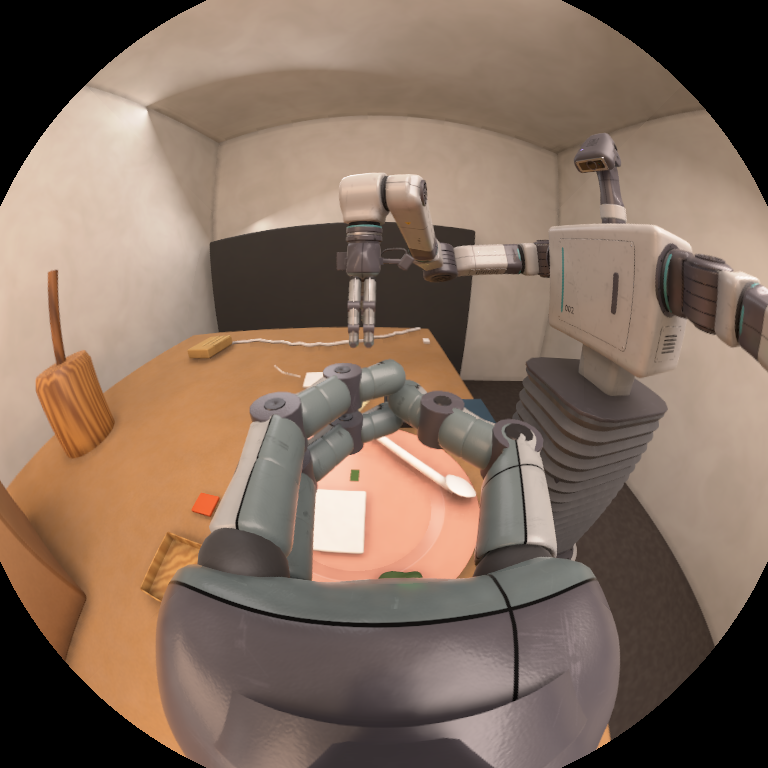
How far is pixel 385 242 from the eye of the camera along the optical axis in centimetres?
175.7

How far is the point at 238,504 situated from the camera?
42 millimetres

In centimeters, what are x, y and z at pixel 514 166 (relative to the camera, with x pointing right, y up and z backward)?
(122.0, 203.3, -154.0)

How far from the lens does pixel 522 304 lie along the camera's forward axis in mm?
2183

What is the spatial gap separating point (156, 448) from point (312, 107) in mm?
2531

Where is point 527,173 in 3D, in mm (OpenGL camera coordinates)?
(1364, 2001, -1559)

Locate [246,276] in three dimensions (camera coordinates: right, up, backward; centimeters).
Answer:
(-117.4, 91.8, -182.6)

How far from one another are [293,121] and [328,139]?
16.87 inches

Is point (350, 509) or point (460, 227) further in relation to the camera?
point (460, 227)

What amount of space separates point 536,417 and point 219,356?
4.355 feet

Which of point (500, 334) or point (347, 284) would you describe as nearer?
point (347, 284)

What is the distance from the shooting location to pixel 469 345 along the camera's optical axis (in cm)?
238.4

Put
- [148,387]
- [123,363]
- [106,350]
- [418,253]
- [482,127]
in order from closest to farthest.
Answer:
[418,253] → [148,387] → [106,350] → [123,363] → [482,127]

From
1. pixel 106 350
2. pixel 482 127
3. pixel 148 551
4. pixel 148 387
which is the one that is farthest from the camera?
pixel 482 127

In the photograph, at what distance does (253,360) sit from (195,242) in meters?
1.654

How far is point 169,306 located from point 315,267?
1236mm

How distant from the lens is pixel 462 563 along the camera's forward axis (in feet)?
0.982

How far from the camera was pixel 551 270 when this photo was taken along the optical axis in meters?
0.513

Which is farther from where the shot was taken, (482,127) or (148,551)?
(482,127)

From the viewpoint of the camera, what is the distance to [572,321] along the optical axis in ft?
1.563

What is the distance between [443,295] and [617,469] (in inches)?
70.67

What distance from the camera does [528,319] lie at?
2.251 meters

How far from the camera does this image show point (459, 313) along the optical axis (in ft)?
6.637
